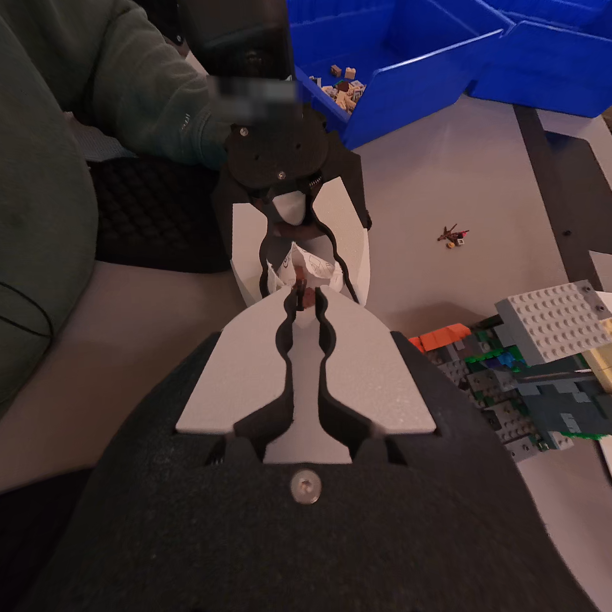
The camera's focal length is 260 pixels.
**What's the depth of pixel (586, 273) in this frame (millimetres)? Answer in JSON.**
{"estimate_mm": 338}

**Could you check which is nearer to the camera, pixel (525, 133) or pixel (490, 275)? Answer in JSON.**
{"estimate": "pixel (490, 275)"}

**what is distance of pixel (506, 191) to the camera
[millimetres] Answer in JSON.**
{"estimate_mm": 377}

